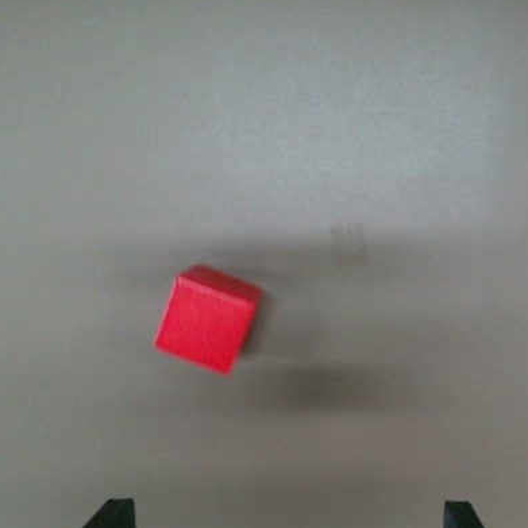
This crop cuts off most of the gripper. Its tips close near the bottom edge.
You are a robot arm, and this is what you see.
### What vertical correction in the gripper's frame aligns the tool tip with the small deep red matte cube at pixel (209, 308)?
53 millimetres up

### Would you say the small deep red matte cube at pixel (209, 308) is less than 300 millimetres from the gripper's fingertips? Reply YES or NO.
YES

